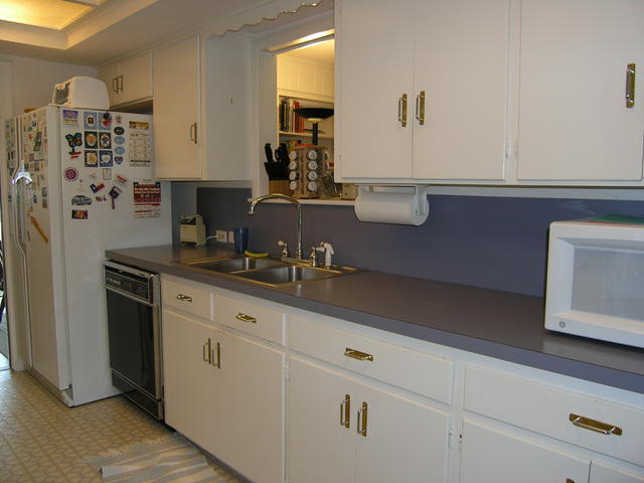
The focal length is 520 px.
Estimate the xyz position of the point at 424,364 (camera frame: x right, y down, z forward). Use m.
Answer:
(0.30, 0.36, 1.55)

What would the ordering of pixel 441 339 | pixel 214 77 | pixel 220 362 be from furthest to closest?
1. pixel 214 77
2. pixel 220 362
3. pixel 441 339

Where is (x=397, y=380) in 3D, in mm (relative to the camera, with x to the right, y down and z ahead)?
(235, 432, 1620)

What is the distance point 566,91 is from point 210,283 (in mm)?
1597

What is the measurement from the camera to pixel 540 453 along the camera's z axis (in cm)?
131

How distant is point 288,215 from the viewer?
291cm

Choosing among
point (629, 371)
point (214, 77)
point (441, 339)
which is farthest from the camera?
point (214, 77)

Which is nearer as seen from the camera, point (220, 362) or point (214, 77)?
point (220, 362)

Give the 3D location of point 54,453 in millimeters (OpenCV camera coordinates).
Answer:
(-1336, 1059, 2615)

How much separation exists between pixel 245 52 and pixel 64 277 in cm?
169

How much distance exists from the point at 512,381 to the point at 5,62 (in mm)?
3825

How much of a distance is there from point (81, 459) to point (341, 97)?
6.98 ft

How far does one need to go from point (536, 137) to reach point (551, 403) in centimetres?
77

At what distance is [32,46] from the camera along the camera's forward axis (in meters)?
3.35

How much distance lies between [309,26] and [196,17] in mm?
592

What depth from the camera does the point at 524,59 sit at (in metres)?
1.58

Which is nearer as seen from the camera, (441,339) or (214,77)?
(441,339)

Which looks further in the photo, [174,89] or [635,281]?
[174,89]

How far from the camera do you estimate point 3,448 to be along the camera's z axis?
2664 millimetres

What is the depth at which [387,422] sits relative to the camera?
166 cm

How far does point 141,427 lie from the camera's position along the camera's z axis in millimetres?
2908

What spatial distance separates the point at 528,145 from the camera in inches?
62.7

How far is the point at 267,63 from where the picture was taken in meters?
3.03
